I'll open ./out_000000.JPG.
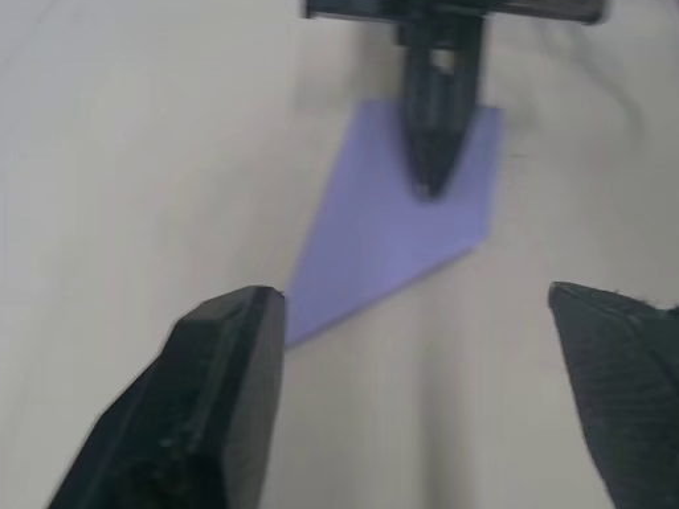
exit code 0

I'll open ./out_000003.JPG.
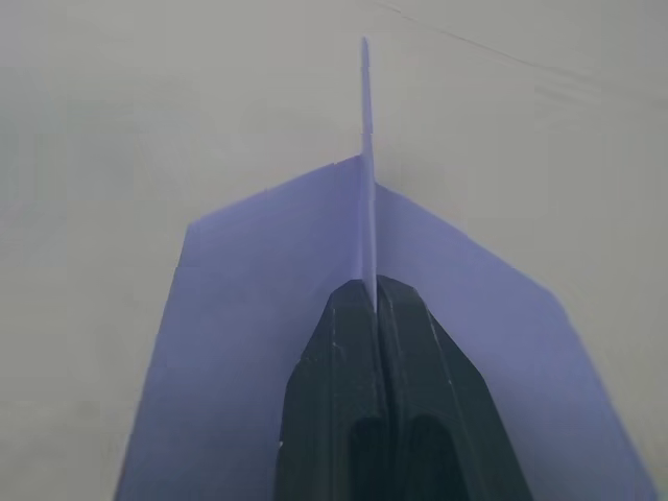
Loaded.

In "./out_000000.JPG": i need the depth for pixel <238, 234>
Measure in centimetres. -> 23.2cm
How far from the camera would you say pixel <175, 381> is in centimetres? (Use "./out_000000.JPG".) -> 6.4cm
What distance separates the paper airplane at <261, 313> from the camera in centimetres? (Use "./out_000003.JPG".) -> 9.6cm
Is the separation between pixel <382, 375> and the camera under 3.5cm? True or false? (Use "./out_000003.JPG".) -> false
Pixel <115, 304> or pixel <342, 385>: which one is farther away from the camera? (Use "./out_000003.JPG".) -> pixel <115, 304>
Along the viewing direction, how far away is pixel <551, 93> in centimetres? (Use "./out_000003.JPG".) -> 20.6cm
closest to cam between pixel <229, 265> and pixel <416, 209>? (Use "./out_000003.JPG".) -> pixel <229, 265>
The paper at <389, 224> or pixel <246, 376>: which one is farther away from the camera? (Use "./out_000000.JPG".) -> the paper at <389, 224>
